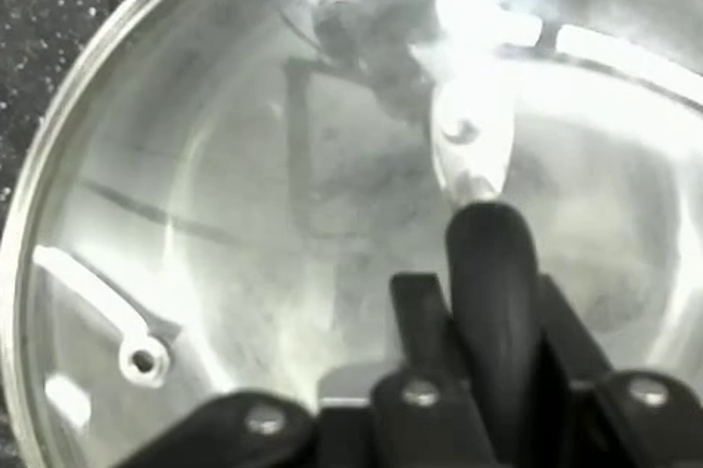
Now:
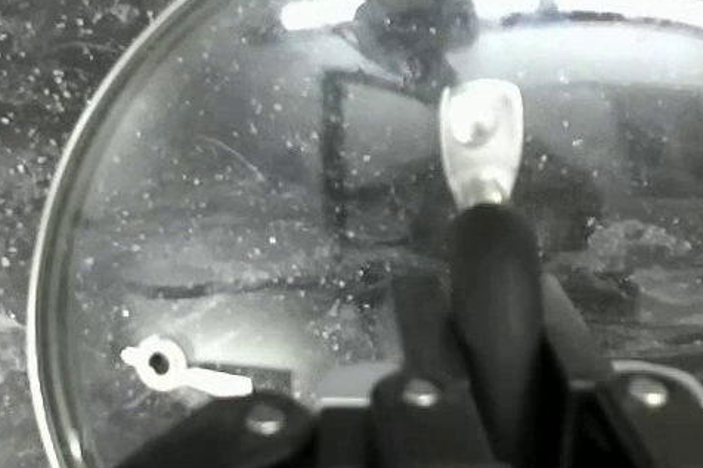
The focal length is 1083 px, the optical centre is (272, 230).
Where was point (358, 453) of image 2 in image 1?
on the gripper
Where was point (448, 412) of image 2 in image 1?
on the gripper
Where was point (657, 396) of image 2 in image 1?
on the gripper
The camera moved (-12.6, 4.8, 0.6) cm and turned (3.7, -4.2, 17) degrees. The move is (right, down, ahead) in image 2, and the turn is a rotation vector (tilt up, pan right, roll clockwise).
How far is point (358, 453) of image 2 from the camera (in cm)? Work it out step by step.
Same point in image 1: it moves with the camera, so can't triangulate
Estimated depth ≈ 12.4 cm
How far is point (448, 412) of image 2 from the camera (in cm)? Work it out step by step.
Same point in image 1: it moves with the camera, so can't triangulate
Estimated depth ≈ 12.3 cm
